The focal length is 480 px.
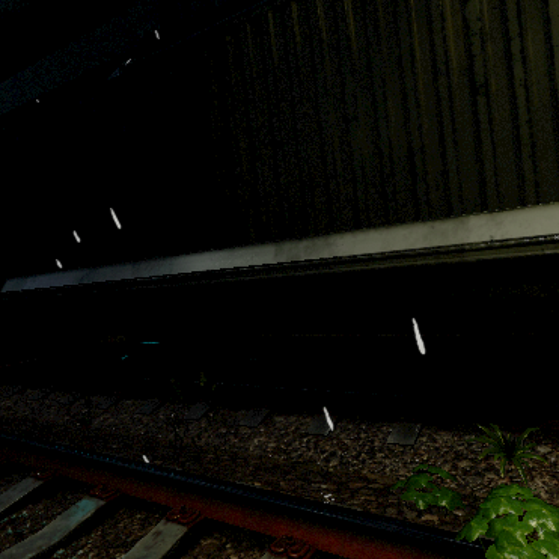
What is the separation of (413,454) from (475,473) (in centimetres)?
50

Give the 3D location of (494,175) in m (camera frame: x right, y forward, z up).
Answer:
(1.73, 3.86, 0.84)

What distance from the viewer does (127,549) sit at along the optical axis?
292cm

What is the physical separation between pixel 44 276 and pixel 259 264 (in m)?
4.14

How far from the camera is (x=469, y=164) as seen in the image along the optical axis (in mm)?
3981

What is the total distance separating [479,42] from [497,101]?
1.62 ft

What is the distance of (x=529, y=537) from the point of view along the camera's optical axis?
2391 millimetres

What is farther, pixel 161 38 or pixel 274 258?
pixel 161 38

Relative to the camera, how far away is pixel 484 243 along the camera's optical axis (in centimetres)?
378

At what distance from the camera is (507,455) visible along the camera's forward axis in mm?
3452

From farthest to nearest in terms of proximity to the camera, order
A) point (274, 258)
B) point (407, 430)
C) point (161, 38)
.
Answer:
point (161, 38) > point (274, 258) > point (407, 430)

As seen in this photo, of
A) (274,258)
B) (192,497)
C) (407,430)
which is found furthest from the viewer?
(274,258)

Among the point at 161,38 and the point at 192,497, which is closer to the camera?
the point at 192,497

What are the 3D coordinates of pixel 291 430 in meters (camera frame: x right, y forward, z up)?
(0.11, 4.58, -1.41)

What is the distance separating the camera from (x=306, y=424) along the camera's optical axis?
4632mm

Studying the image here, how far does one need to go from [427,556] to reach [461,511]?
0.88m

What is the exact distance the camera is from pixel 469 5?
3819mm

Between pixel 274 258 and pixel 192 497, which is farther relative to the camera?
pixel 274 258

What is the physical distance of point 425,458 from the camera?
3723 mm

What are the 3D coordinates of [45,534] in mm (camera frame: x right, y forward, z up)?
(-1458, 3051, -1585)

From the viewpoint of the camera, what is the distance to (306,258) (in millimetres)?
4677

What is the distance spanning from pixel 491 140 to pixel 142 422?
4.50 metres

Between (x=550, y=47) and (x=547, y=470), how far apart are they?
3.04m
